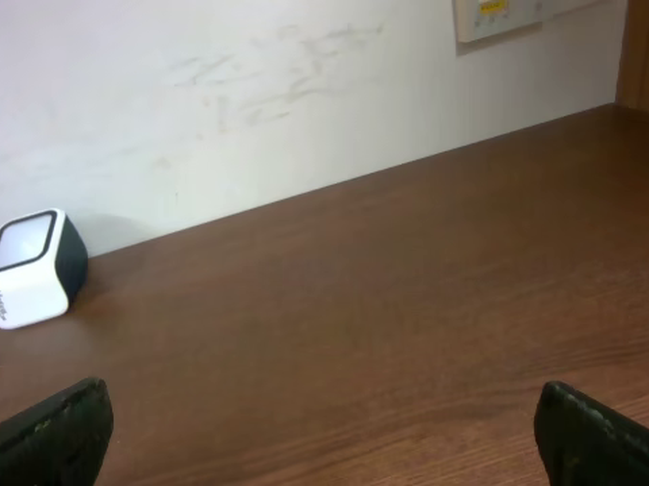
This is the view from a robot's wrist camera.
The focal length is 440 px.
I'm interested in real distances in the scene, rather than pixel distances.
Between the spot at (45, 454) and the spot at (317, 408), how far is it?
24.4 cm
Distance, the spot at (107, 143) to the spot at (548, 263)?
51.5 cm
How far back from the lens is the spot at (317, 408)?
30.1 cm
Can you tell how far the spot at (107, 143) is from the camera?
54.7 cm
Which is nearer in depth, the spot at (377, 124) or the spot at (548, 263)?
the spot at (548, 263)
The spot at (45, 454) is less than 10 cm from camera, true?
yes
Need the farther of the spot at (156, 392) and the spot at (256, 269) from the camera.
the spot at (256, 269)
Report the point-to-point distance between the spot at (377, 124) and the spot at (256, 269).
26.9 cm
